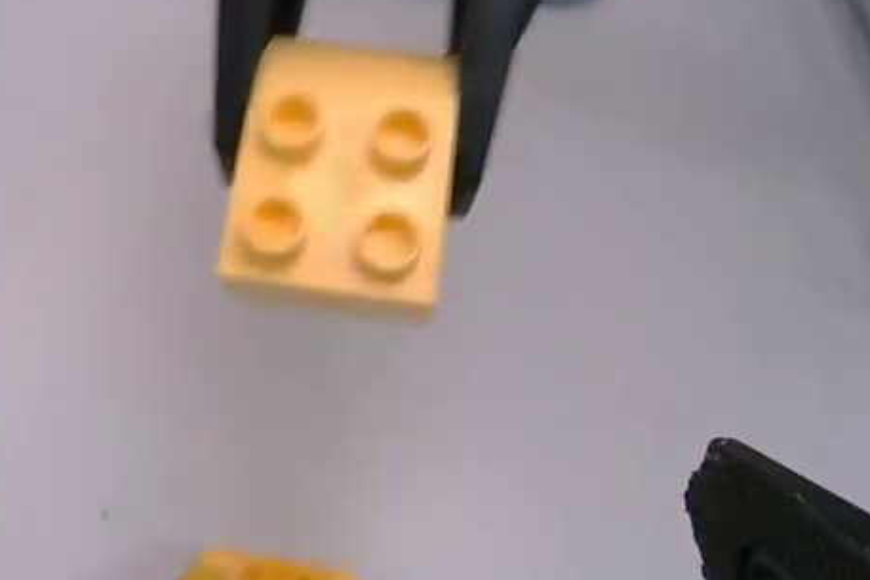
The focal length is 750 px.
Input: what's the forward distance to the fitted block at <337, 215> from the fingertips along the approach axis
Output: That'd be 0.026 meters.
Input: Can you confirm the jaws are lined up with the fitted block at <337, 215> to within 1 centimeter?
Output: no
